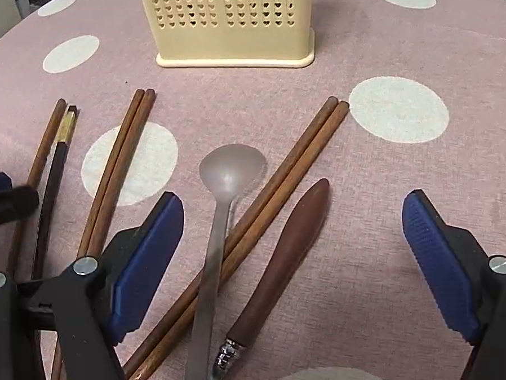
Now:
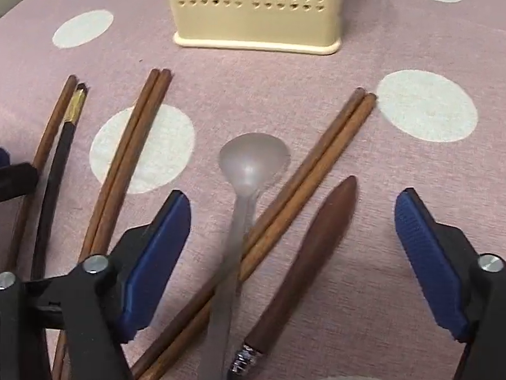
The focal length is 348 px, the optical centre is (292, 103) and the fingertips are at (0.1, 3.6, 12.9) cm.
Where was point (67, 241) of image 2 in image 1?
[63, 253]
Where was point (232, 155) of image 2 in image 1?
[212, 165]
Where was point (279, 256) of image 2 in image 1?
[258, 256]
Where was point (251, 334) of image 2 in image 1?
[232, 329]
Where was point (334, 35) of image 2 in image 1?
[307, 48]
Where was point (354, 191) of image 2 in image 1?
[327, 194]
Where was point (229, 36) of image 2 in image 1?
[207, 55]
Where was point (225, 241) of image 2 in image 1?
[207, 245]
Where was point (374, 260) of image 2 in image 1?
[349, 257]
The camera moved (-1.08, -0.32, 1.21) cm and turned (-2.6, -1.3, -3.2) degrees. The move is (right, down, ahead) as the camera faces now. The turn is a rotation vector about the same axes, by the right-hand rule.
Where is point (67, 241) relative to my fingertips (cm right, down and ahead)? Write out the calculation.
Same point in image 1: (63, 253)
Lens distortion: too large to triangulate
Depth ~ 14.1 cm
Right of the camera ~ -11.6 cm
Down from the camera ~ 7.1 cm
From the fingertips = (right, down, depth) - fingertips = (-11.6, 7.1, 14.1) - (0.1, 3.6, 12.9) = (-11.7, 3.5, 1.2) cm
If I closed now, would that point be between the fingertips? no
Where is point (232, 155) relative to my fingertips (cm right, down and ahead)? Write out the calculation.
Same point in image 1: (212, 165)
Lens distortion: too large to triangulate
Depth ~ 18.6 cm
Right of the camera = (x - centre x) * depth / focal length = (232 - 292) * 18.6 / 348 = -3.2 cm
Down from the camera = (y - centre y) * depth / focal length = (155 - 103) * 18.6 / 348 = 2.8 cm
From the fingertips = (right, down, depth) - fingertips = (-3.2, 2.8, 18.6) - (0.1, 3.6, 12.9) = (-3.3, -0.8, 5.7) cm
If I closed now, would that point be between the fingertips? no
